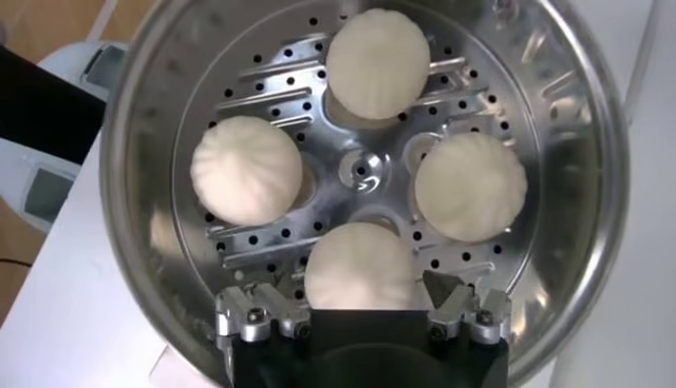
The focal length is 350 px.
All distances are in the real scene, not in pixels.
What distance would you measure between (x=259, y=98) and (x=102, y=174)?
0.121m

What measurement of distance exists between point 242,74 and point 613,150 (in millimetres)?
251

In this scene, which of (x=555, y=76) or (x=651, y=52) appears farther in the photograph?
(x=651, y=52)

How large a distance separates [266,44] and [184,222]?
0.150 metres

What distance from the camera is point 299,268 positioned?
0.257 m

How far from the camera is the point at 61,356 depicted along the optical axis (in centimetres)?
37.8

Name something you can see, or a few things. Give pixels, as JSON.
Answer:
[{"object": "baozi", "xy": [359, 267]}]

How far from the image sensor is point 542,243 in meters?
0.248

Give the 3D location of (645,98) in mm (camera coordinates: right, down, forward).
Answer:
(377, -124, 431)

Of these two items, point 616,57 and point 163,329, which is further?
point 616,57

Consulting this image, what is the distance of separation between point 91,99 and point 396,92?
852mm

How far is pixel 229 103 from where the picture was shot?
26.8 cm

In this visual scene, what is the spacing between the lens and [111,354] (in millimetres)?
380

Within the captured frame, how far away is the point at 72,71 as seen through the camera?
93.7 cm

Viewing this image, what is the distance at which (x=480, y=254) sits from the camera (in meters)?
0.260

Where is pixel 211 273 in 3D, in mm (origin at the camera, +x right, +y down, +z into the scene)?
(-94, 55, 252)

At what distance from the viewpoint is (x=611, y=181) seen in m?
0.193

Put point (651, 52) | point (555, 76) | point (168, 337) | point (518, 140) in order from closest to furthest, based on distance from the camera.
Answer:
point (168, 337)
point (555, 76)
point (518, 140)
point (651, 52)
